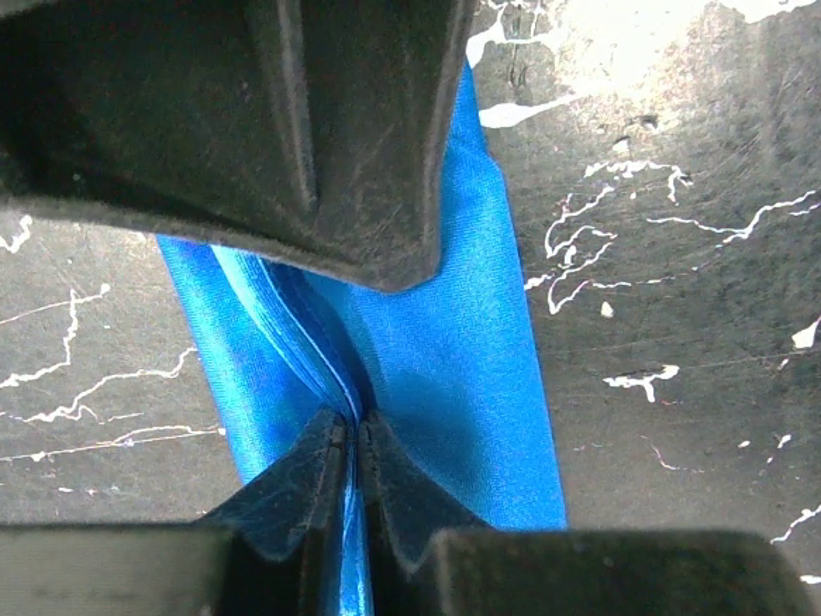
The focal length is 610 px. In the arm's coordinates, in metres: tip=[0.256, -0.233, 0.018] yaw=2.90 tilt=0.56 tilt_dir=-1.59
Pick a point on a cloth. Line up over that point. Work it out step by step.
Cloth: pixel (311, 341)
Going straight down, the gripper lands at: (354, 405)
Gap right in the image ≈ -0.008 m
Gap up in the image ≈ 0.023 m
Image right, in the arm's axes = (cos(yaw), sin(yaw)) = (cos(2.90), sin(2.90)) = (-0.971, 0.239)
Image up, in the arm's axes = (-sin(yaw), cos(yaw)) = (-0.239, -0.971)
Move = gap right × image right + gap up × image up = -0.008 × (-0.971, 0.239) + 0.023 × (-0.239, -0.971) = (0.002, -0.024) m
Target = tip + move = (0.256, -0.233) + (0.002, -0.024) = (0.258, -0.257) m
Distance to move = √(0.002² + (-0.024)²) = 0.024 m
Lined up already (within 0.02 m)? 0.024 ≥ 0.02, so no
